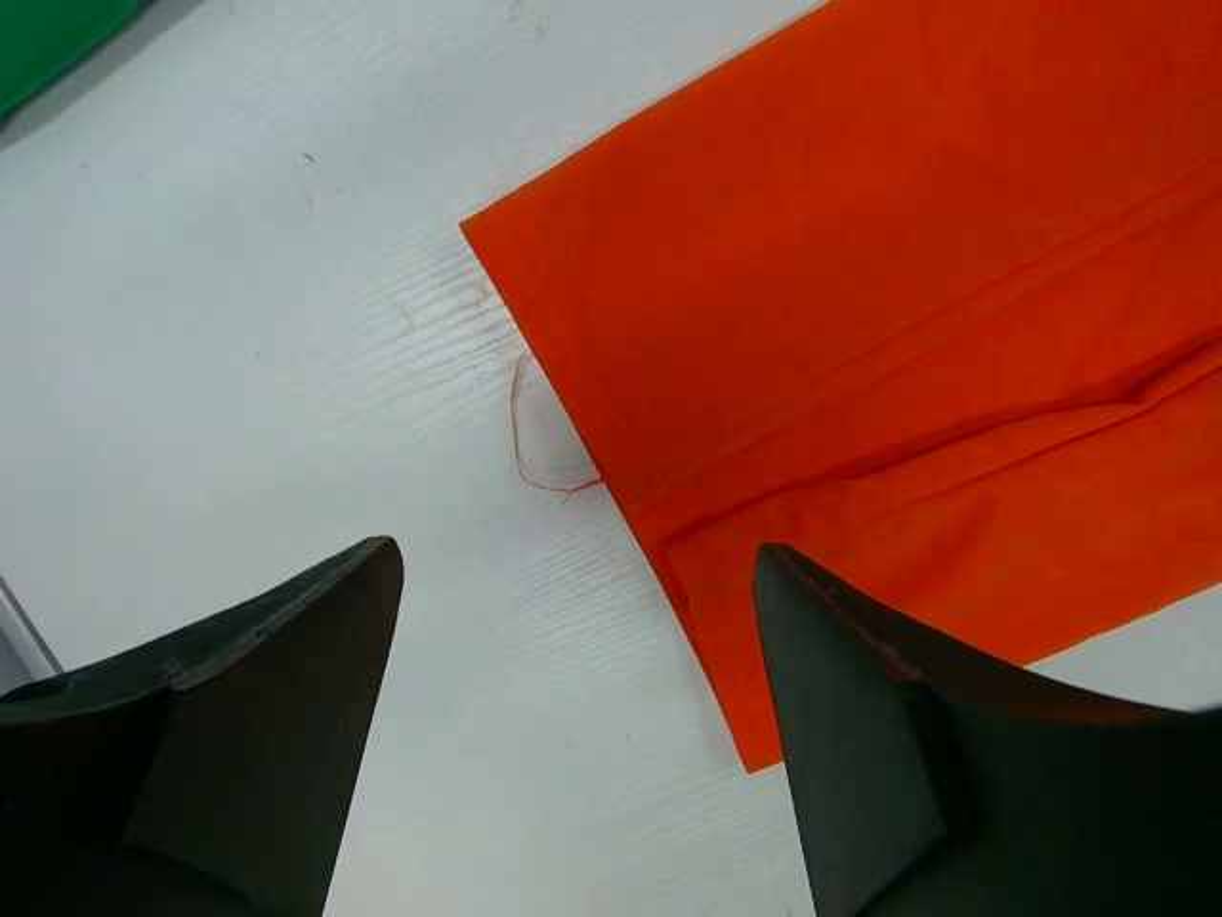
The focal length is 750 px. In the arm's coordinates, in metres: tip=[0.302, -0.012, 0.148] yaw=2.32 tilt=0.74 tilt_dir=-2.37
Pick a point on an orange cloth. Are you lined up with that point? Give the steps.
Orange cloth: pixel (871, 304)
Spot straight below the gripper: (596, 465)
Gap right in the image ≈ 0.098 m
Gap up in the image ≈ 0.059 m
Image right, in the arm's axes = (cos(yaw), sin(yaw)) = (cos(2.32), sin(2.32)) = (-0.681, 0.732)
Image up, in the arm's axes = (-sin(yaw), cos(yaw)) = (-0.732, -0.681)
Move = gap right * image right + gap up * image up = 0.098 * (-0.681, 0.732) + 0.059 * (-0.732, -0.681) = (-0.110, 0.032) m
Target = tip + move = (0.302, -0.012) + (-0.110, 0.032) = (0.192, 0.020) m
Distance to move = sqrt((-0.110)^2 + 0.032^2) = 0.115 m
Lined up (within 0.02 m)? 0.115 >= 0.02, so no
